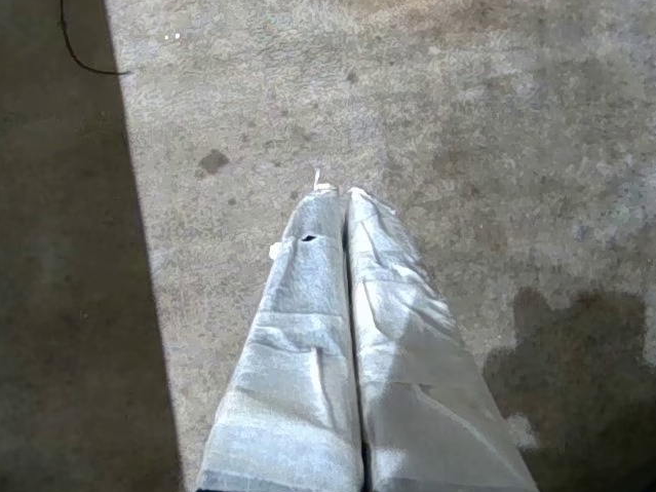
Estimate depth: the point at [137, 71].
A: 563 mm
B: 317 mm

A

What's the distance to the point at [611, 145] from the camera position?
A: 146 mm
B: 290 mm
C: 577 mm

C

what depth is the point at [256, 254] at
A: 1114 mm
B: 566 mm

B

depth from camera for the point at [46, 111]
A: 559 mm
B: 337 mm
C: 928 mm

A

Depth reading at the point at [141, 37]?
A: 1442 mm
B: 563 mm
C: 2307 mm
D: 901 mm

B

